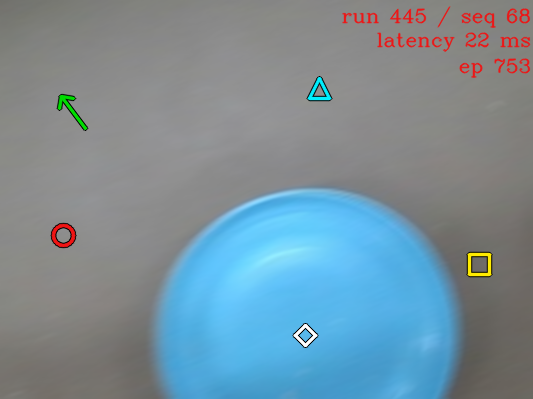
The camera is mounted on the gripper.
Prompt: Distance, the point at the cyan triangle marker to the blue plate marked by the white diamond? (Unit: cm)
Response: 16.8

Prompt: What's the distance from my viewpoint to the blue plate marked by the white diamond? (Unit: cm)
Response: 48.4

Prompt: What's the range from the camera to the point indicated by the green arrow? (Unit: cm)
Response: 48.5

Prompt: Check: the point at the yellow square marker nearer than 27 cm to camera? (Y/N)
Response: N

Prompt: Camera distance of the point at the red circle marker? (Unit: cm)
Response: 48.5

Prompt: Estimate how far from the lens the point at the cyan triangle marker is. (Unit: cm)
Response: 49.3

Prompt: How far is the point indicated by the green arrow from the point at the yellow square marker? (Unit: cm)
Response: 30.9

